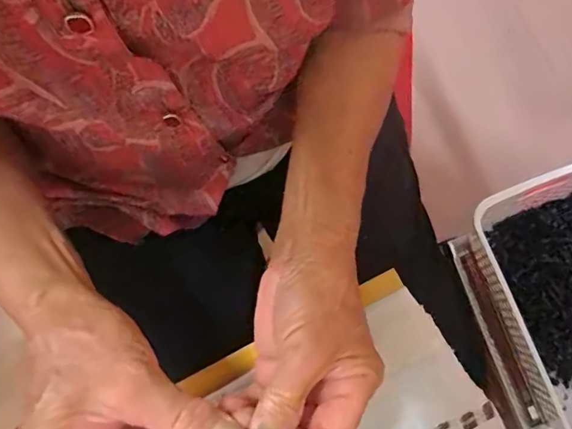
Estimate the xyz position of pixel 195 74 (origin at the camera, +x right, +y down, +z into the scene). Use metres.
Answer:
(-0.056, -0.090, 0.314)

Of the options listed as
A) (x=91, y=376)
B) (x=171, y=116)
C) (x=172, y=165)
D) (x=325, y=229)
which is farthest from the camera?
(x=172, y=165)

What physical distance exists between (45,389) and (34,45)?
0.171m

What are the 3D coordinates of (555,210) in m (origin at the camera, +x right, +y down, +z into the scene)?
(0.362, -0.005, 0.570)

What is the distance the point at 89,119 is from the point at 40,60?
0.126 ft

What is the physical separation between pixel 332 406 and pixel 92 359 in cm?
12.1

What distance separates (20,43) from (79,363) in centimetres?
16.1

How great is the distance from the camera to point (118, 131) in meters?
0.300

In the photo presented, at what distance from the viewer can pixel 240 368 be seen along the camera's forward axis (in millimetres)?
338

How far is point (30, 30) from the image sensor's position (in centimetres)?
25.3

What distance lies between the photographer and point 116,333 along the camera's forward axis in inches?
9.55

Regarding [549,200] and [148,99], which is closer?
[148,99]

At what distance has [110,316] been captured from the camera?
252 millimetres

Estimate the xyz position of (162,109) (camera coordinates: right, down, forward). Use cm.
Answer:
(-7.5, -6.6, 30.9)

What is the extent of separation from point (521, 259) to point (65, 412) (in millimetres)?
523

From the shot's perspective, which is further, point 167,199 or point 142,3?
point 167,199

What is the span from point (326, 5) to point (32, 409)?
0.249 metres

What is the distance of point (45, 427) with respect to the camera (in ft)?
0.710

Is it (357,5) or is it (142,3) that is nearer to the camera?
(142,3)

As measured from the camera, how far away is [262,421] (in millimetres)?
235

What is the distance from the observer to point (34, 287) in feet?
0.872

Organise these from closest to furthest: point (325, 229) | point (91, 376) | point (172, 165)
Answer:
point (91, 376) < point (325, 229) < point (172, 165)

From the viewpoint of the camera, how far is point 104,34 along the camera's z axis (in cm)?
24.4
